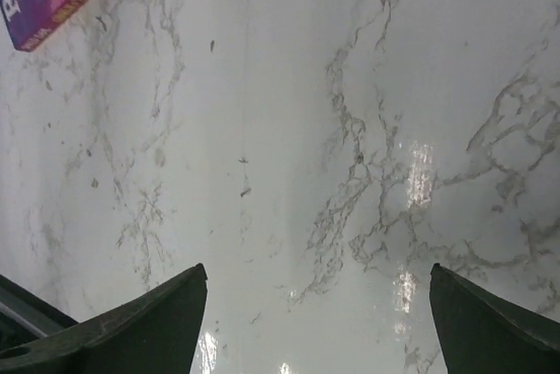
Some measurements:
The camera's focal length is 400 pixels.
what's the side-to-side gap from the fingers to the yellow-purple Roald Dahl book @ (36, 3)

It's 21.9cm left.

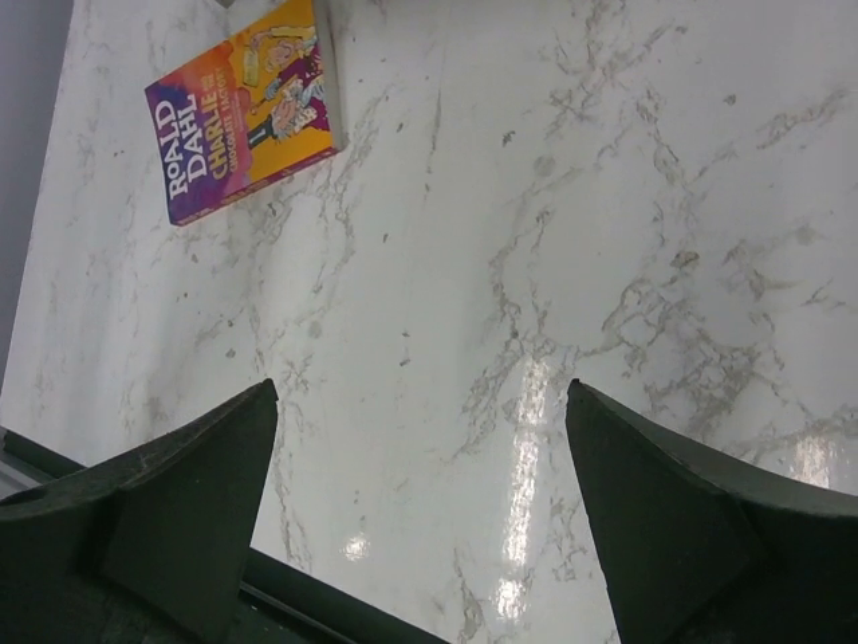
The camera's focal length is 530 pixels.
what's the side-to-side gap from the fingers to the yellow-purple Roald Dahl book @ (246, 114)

It's 14.3cm left.

